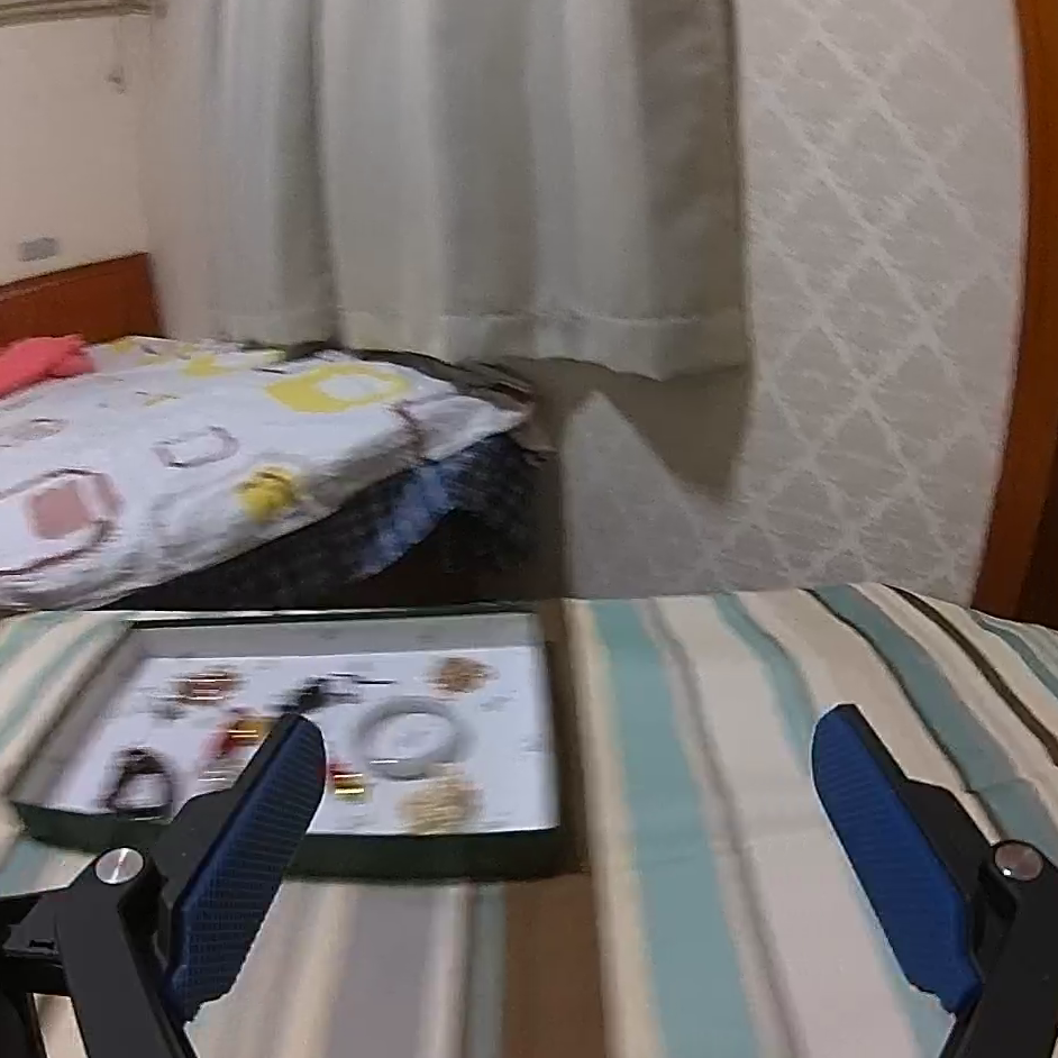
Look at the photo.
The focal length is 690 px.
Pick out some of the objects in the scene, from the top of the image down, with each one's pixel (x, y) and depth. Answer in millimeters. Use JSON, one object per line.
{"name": "gold jewelry piece", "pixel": [452, 676], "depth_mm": 457}
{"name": "gold jewelry piece", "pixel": [212, 685], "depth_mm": 444}
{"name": "silver bracelet", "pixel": [367, 726], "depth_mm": 409}
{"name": "shallow jewelry box", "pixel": [438, 729], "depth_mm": 408}
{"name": "gold jewelry piece", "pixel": [244, 730], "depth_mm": 401}
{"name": "black bracelet", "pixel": [135, 764], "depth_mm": 360}
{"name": "gold jewelry piece", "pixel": [346, 784], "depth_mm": 363}
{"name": "gold jewelry piece", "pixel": [446, 803], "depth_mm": 351}

